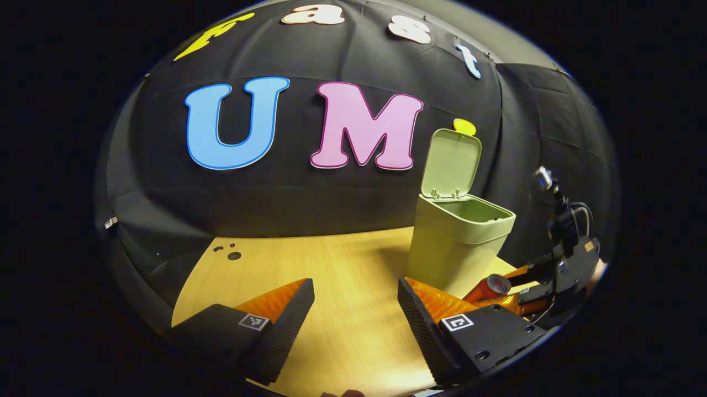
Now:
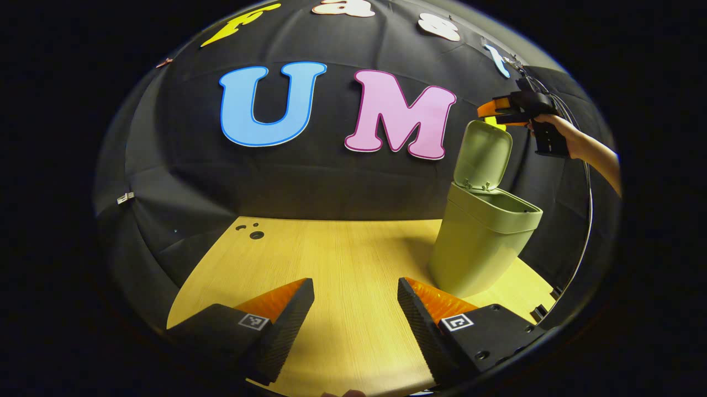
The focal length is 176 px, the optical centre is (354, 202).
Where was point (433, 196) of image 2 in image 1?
[405, 205]
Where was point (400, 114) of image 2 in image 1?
[365, 126]
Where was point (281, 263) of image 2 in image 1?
[260, 283]
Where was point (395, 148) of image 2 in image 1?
[362, 161]
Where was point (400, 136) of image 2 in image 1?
[366, 149]
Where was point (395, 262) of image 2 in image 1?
[372, 274]
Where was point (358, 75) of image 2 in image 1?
[321, 88]
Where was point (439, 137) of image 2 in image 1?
[407, 146]
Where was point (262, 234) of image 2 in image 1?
[239, 254]
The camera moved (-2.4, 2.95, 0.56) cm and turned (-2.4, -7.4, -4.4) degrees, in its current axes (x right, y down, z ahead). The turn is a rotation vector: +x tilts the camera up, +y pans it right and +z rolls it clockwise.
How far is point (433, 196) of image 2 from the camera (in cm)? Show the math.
Same point in image 1: (405, 205)
Lens distortion: small
Corrected for the turn = (405, 205) rotated by (2.4, 7.4, 4.4) degrees = (431, 203)
Disparity in y = 203 − 196 = 7 px, too small to triangulate
Depth by eye ≈ 62.6 cm
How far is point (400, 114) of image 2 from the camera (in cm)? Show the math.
Same point in image 1: (365, 126)
Lens distortion: too large to triangulate
Depth by eye ≈ 45.1 cm
